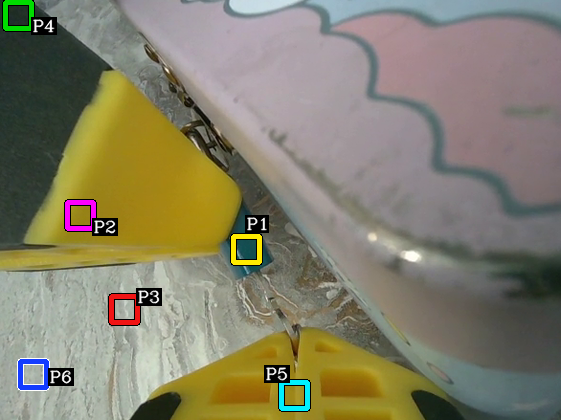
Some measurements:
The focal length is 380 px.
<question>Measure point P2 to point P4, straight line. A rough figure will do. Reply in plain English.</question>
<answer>4 cm</answer>
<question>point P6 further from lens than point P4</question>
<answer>Yep</answer>
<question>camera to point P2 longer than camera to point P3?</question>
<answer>Nope</answer>
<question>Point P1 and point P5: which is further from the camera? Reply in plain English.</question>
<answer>I think point P1.</answer>
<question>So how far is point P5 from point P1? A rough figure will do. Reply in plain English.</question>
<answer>Straight line: 3 cm.</answer>
